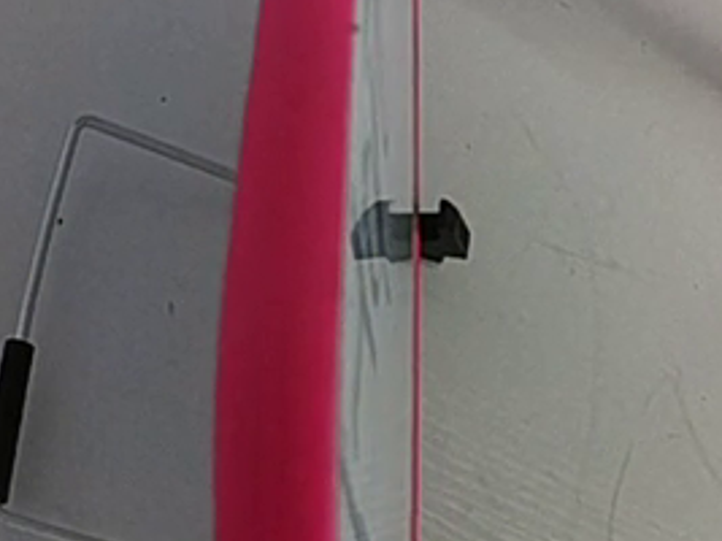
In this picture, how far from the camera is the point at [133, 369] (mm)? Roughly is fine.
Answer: 319
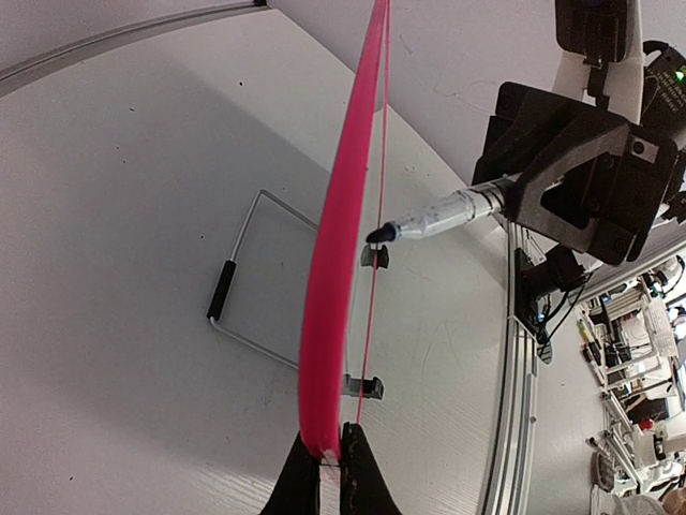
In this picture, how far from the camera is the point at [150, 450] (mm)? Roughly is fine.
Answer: 206
